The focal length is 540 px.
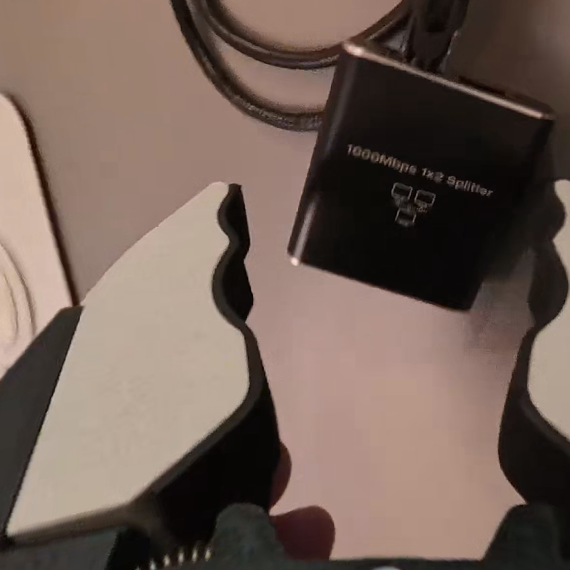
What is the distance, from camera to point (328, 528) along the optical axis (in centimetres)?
15.1

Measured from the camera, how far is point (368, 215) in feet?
0.434

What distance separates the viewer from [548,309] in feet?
0.293

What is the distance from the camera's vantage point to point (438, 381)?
0.573 feet

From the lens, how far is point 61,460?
0.074 m

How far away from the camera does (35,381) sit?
3.35 inches

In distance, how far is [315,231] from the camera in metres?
0.139

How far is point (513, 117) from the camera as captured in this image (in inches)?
4.39

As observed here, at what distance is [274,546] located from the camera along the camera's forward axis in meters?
0.061
